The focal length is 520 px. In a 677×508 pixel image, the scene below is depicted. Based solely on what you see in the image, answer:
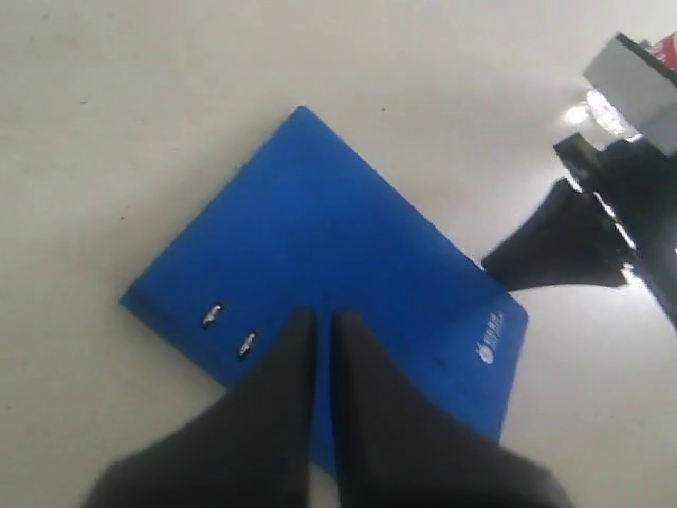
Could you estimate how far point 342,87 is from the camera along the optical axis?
0.341 meters

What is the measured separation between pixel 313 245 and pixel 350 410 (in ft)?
0.553

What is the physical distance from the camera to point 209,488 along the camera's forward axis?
5.1 centimetres

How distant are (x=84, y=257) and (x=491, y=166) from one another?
0.927 feet

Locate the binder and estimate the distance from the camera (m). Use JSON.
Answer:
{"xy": [340, 233], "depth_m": 0.260}

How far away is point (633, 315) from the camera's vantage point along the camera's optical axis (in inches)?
16.18

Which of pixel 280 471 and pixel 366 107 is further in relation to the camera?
pixel 366 107

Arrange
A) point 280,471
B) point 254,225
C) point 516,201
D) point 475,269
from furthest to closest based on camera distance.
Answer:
1. point 516,201
2. point 475,269
3. point 254,225
4. point 280,471

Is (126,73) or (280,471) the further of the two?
(126,73)

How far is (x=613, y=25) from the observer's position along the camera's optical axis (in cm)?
59.8

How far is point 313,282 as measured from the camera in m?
0.240

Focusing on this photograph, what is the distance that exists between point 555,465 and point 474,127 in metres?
0.234

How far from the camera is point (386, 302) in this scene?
257mm

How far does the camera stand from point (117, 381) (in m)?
0.211

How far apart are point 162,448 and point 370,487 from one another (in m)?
0.024

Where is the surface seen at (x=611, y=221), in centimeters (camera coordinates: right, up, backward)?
(12.8, 0.4, -24.4)

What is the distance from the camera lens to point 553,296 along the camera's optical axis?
0.369m

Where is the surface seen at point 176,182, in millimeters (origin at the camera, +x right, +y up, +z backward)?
(-79, 24, -257)
